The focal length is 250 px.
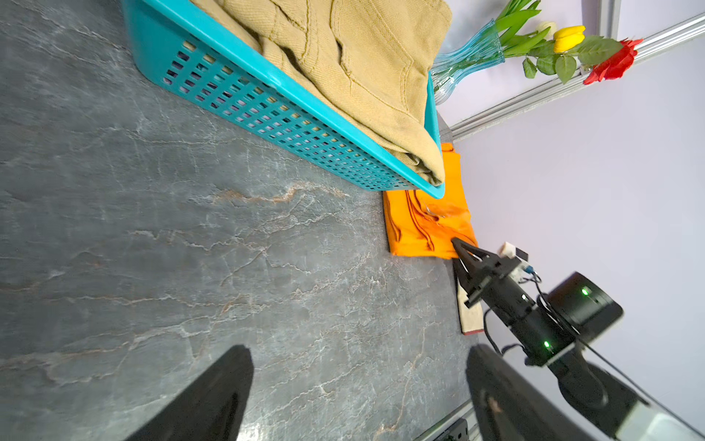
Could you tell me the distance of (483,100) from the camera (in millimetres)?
762

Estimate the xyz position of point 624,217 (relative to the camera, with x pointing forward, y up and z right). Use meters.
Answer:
(0.552, 0.001, 0.609)

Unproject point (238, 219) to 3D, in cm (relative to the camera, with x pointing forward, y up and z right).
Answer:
(22.1, -0.2, -10.3)

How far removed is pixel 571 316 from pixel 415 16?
0.41 m

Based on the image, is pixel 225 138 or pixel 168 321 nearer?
pixel 168 321

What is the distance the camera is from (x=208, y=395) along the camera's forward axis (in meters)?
0.08

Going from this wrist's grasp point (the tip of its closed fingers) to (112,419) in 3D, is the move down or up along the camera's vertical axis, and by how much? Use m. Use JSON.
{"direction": "down", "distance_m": 0.058}

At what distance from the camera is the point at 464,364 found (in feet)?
1.76

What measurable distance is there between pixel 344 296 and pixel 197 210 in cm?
18.2

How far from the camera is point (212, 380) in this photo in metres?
0.08

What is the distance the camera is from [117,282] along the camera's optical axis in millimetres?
154

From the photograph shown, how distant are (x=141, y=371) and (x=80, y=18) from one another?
0.22m

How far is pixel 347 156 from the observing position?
0.26 m

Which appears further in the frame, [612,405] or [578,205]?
[578,205]

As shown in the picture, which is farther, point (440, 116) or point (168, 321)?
point (440, 116)

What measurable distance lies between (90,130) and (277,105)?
11.8cm

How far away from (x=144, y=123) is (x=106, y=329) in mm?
132

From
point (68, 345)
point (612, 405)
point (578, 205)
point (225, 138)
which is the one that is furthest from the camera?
point (578, 205)

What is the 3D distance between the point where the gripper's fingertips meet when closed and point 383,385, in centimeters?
27.8

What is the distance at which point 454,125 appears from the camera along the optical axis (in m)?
0.86

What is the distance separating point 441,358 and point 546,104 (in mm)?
713

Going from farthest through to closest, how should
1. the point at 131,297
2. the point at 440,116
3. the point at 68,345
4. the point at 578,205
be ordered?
the point at 440,116 > the point at 578,205 > the point at 131,297 > the point at 68,345

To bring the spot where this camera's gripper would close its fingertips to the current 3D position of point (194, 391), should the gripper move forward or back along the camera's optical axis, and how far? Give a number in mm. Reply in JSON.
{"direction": "back", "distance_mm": 22}

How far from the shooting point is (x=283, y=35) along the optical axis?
0.622ft

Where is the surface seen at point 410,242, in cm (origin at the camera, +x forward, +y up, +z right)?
(39.6, -3.8, 9.2)

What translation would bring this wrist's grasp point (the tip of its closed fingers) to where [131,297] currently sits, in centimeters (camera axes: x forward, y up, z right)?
(6.2, 0.3, -14.2)

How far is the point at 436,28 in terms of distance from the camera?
328 mm
